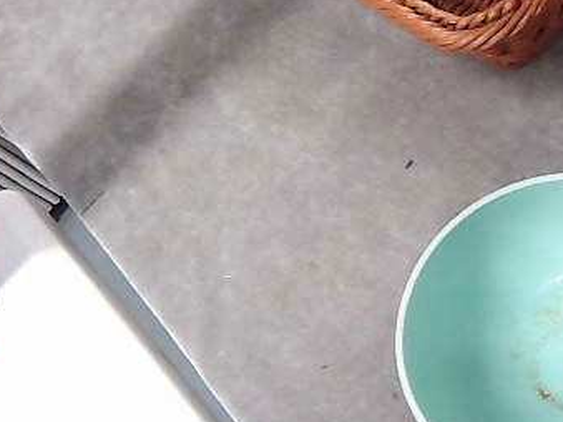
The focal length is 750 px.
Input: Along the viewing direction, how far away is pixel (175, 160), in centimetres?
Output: It's roughly 46.9 cm from the lens.
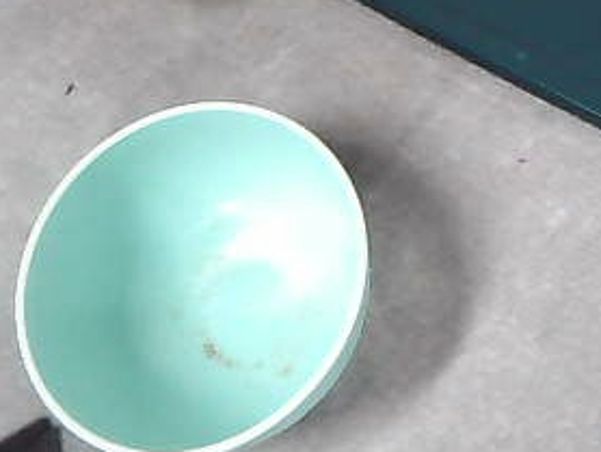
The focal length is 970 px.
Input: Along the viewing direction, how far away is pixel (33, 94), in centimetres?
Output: It's roughly 43.1 cm from the lens.
